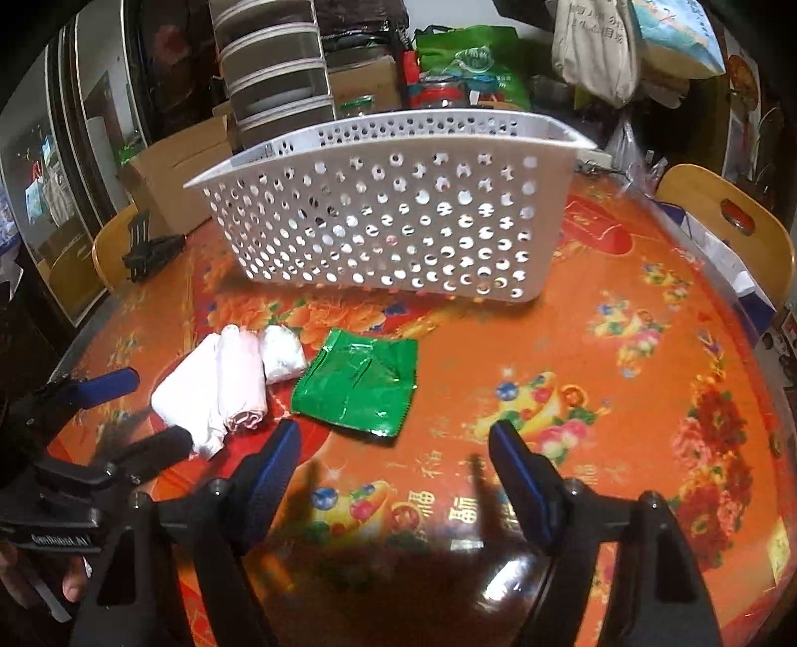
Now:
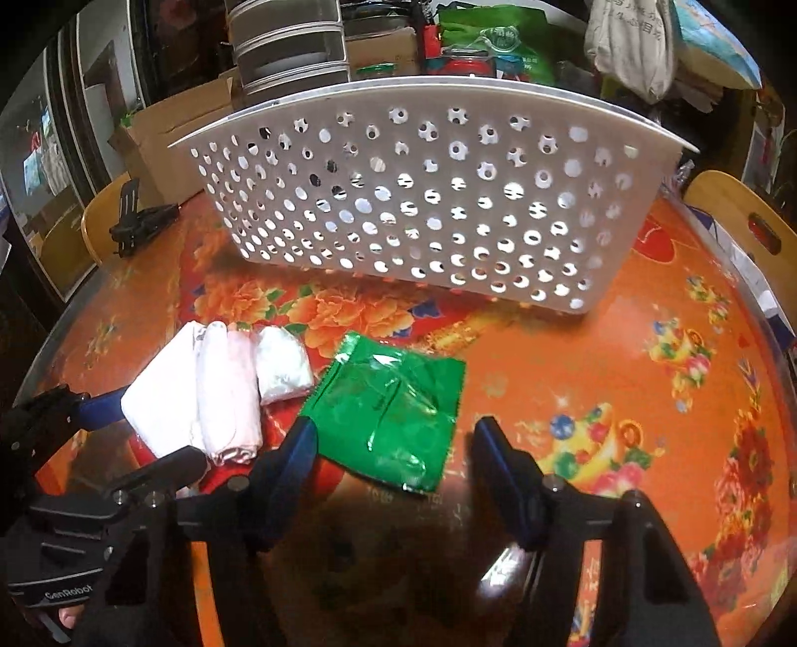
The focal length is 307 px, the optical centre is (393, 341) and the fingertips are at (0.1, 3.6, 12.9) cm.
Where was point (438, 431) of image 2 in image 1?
[398, 393]
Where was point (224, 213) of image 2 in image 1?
[232, 241]
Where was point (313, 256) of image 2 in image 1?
[305, 273]
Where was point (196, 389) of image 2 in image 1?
[217, 384]
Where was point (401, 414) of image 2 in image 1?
[370, 381]
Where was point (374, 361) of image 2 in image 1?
[352, 347]
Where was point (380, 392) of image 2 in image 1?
[355, 368]
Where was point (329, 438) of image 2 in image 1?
[316, 402]
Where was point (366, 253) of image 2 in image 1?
[346, 268]
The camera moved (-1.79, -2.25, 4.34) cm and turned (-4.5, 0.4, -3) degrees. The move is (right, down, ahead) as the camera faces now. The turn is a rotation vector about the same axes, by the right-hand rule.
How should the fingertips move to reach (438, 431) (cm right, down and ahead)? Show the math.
In image 1: (398, 393)
Lens distortion: small
Without the rotation = (398, 393) rotated by (4.5, -0.4, 3) degrees = (394, 369)
Disparity in y = 369 - 431 = -62 px
Pixels from centre = 369 - 341 = 28 px
Depth = (focal length × move down - pixels from centre × move ahead) / disparity = (307 × (-2.25) - 28 × 4.34) / (-62) = (-690.75 - 121.52) / (-62) = -812.27 / (-62) = 13.1 cm
Right of the camera ≈ 2.0 cm
Down from the camera ≈ 4.0 cm
From the fingertips = (right, down, depth) - fingertips = (2.0, 4.0, 13.1) - (0.1, 3.6, 12.9) = (1.9, 0.4, 0.2) cm
Between the fingers? yes
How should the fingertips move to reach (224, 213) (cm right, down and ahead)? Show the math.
In image 1: (232, 241)
Lens distortion: too large to triangulate
Depth ≈ 17.8 cm
Right of the camera ≈ -11.9 cm
Down from the camera ≈ -9.0 cm
From the fingertips = (right, down, depth) - fingertips = (-11.9, -9.0, 17.8) - (0.1, 3.6, 12.9) = (-12.0, -12.6, 4.9) cm
Between the fingers? no
